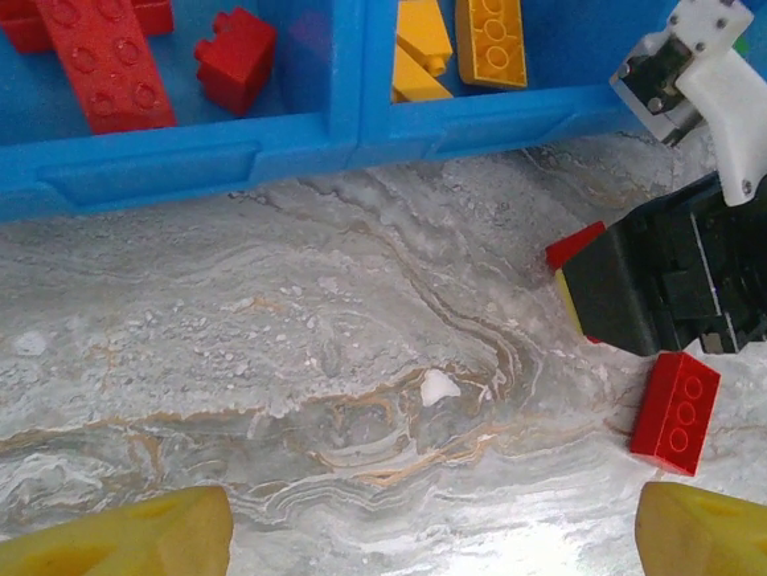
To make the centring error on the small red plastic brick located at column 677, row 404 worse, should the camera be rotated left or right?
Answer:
left
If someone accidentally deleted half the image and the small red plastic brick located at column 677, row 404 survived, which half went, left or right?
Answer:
left
